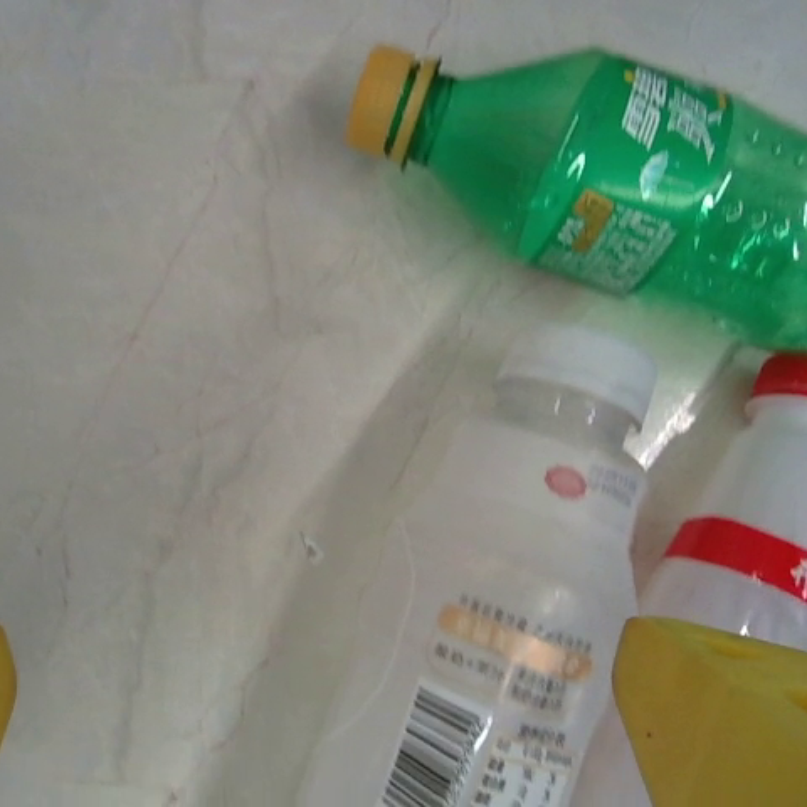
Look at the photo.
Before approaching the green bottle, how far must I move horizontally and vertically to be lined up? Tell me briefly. That's 8 centimeters to the right and 5 centimeters up.
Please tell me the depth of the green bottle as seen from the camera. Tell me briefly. About 16 centimeters from the camera.
